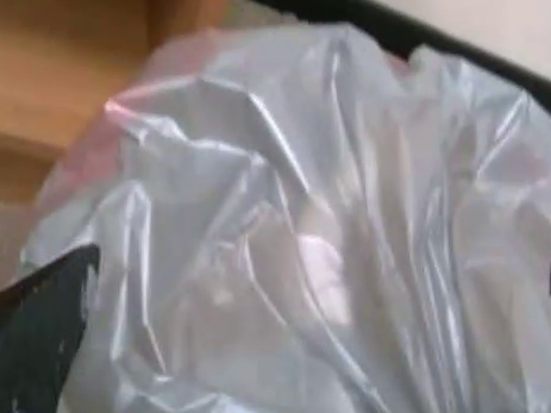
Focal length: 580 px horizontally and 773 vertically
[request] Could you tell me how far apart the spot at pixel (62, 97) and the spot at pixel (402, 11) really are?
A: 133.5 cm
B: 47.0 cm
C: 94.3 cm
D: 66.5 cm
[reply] B
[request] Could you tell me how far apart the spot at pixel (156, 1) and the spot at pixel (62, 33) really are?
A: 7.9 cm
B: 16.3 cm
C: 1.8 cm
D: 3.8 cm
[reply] A
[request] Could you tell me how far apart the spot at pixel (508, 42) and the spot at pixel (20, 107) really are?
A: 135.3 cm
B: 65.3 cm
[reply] B
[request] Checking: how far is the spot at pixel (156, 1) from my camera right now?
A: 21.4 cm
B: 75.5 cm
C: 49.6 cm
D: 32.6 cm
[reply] C
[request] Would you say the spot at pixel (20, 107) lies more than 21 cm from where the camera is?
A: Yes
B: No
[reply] A
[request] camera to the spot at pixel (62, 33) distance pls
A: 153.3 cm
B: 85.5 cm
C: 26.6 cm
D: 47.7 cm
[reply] D
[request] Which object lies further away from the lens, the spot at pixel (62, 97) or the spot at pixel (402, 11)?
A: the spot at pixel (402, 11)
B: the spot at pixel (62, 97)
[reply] A
